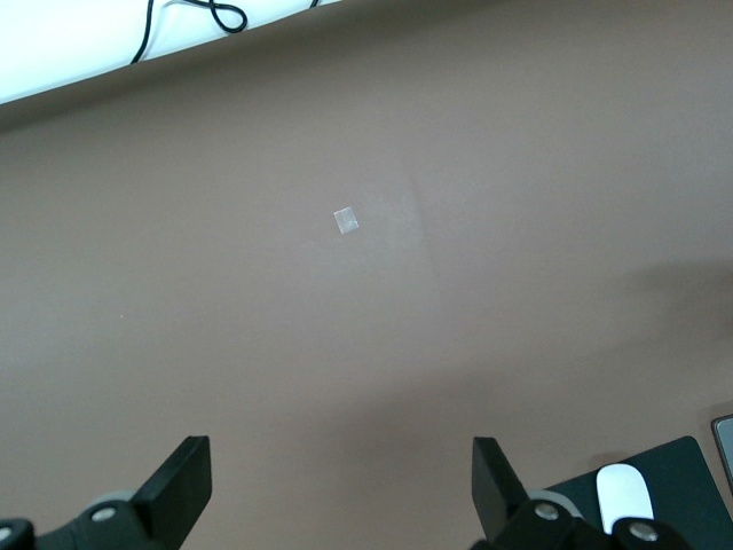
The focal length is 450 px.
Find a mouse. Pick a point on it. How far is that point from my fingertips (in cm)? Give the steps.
Where the fingertips would meet: pixel (342, 448), depth ≈ 16.4 cm
Mouse: pixel (622, 489), depth ≈ 53.3 cm
Forward = object depth - fingertip depth = 53.3 - 16.4 = 36.9 cm
Right of the fingertips ≈ 31.6 cm
Down from the fingertips ≈ 19.2 cm
Straight-line distance = √(forward² + right² + down²) = √(36.9² + 31.6² + 19.2²) = 52.2 cm
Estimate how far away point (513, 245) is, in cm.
55.9
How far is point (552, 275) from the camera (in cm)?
55.5
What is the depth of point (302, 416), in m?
0.573
